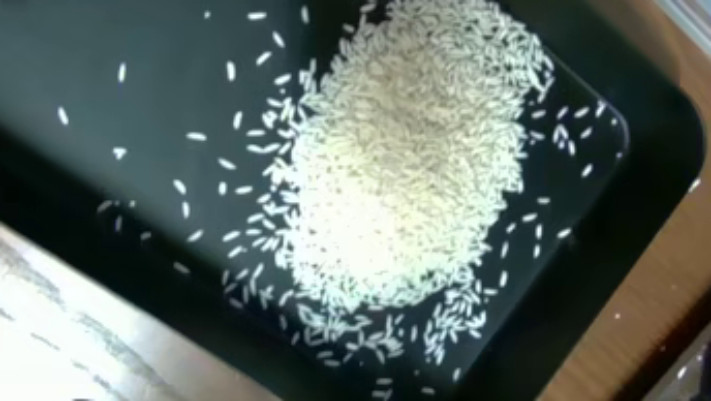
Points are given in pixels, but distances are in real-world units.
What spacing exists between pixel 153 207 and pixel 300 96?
7.3 centimetres

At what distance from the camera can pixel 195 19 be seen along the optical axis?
26.1 centimetres

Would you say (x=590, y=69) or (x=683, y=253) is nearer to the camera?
(x=590, y=69)

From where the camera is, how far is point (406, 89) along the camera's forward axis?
0.277 metres

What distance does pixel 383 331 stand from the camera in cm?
29.1

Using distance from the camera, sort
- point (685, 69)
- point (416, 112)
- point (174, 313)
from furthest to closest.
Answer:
point (685, 69) > point (416, 112) > point (174, 313)

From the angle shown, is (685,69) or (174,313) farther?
(685,69)

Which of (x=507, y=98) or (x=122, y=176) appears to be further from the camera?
(x=507, y=98)

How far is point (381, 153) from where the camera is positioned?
27.9cm

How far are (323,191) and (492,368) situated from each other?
0.110m

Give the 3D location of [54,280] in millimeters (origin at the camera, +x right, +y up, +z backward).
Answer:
(-118, -31, -269)

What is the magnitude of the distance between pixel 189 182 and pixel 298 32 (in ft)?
0.242

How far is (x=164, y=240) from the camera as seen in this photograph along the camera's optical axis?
271 mm

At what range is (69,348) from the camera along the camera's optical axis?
27.4 cm

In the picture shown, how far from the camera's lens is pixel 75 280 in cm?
27.0

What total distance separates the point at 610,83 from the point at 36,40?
0.757 feet

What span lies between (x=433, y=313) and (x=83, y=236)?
0.479ft

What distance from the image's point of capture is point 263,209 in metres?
0.275

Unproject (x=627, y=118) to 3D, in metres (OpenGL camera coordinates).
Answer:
(0.122, 0.037, -0.295)

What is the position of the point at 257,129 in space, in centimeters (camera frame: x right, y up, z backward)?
(-3.9, 2.8, -27.0)

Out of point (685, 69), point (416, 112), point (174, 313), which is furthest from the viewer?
point (685, 69)

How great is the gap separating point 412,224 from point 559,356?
0.083 m

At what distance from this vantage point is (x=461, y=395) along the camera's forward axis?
0.300 meters
